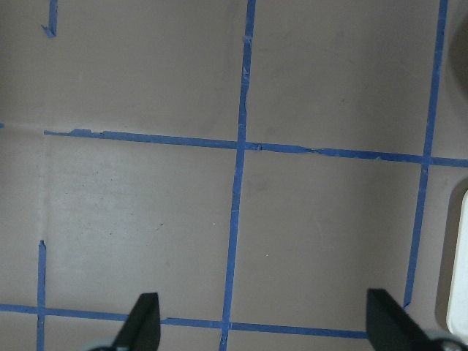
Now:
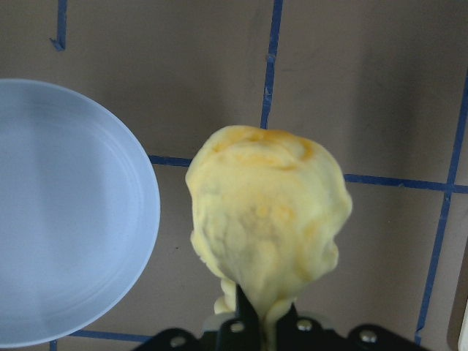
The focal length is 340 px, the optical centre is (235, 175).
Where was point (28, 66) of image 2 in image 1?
[21, 52]
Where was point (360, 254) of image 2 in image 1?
[342, 228]
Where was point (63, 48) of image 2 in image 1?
[53, 35]
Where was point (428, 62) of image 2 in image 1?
[397, 39]
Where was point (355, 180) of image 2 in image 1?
[332, 154]
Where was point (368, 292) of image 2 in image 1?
[352, 267]
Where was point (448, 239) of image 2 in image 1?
[429, 212]
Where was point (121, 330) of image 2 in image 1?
[108, 310]
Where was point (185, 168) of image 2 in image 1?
[169, 145]
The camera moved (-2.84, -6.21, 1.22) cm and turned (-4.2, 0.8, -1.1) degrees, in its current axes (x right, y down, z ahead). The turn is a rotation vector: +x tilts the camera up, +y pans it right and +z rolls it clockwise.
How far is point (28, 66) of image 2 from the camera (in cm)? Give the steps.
Match in image 1: (21, 52)
Lens distortion: small
Without the rotation = (21, 52) rotated by (4.2, -0.8, 1.1) degrees = (10, 17)
Disparity in y = 17 - 66 = -49 px
Pixels from centre = 17 - 175 = -158 px
Depth = (focal length · move down - pixels from centre · move ahead) / disparity = (340 · (-6.21) - (-158) · 1.22) / (-49) = (-2111.4 - (-192.76)) / (-49) = -1918.64 / (-49) = 39.2 cm
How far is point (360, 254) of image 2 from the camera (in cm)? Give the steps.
Match in image 1: (342, 228)
Lens distortion: small
Without the rotation = (342, 228) rotated by (4.2, -0.8, 1.1) degrees = (335, 205)
Disparity in y = 205 - 254 = -49 px
Pixels from centre = 205 - 175 = 30 px
Depth = (focal length · move down - pixels from centre · move ahead) / disparity = (340 · (-6.21) - 30 · 1.22) / (-49) = (-2111.4 - 36.6) / (-49) = -2148 / (-49) = 43.8 cm
